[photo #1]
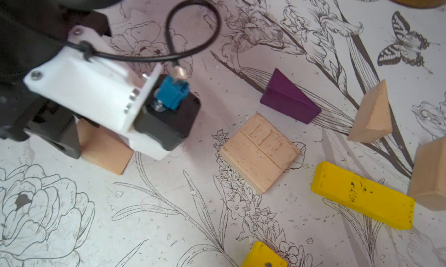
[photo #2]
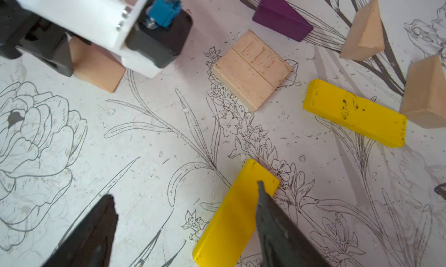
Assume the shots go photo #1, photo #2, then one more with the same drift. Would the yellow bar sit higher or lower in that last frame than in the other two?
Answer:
higher
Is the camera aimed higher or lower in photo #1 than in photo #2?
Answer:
higher
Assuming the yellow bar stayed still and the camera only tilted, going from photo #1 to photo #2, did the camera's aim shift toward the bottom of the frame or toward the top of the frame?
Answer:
toward the bottom of the frame
